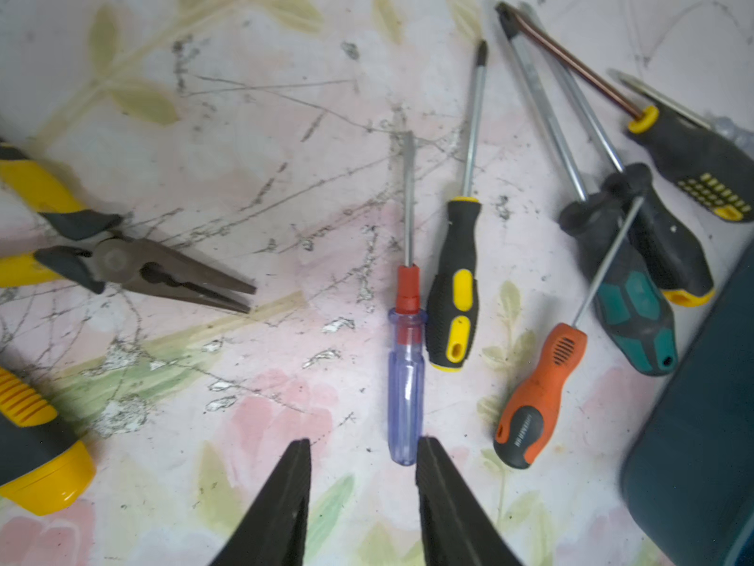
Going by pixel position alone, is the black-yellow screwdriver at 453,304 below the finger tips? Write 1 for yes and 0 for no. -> 0
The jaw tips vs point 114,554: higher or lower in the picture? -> higher
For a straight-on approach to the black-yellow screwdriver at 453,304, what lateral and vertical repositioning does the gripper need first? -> right 4.4 cm, up 0.5 cm
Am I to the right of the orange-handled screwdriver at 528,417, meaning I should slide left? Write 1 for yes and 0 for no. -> 0
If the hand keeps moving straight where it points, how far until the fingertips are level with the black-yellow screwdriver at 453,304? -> approximately 7.4 cm
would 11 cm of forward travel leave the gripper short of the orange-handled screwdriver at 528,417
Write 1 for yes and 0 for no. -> 0
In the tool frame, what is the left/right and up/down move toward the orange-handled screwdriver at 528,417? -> right 9.3 cm, down 5.8 cm
